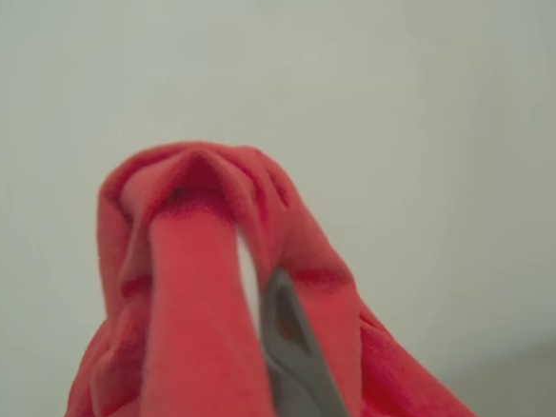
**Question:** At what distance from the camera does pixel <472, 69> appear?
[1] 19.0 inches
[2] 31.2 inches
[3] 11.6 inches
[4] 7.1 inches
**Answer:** [2] 31.2 inches

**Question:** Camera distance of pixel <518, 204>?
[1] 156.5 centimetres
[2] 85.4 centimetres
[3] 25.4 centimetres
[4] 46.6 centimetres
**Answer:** [2] 85.4 centimetres

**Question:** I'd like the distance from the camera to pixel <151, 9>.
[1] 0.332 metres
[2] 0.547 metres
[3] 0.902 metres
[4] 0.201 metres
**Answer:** [2] 0.547 metres

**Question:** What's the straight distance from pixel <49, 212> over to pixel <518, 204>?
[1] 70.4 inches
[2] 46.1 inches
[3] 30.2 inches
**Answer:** [3] 30.2 inches

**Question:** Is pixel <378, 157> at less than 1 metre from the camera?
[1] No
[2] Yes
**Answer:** [2] Yes

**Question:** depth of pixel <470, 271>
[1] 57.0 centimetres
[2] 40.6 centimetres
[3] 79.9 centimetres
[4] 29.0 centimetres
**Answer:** [3] 79.9 centimetres

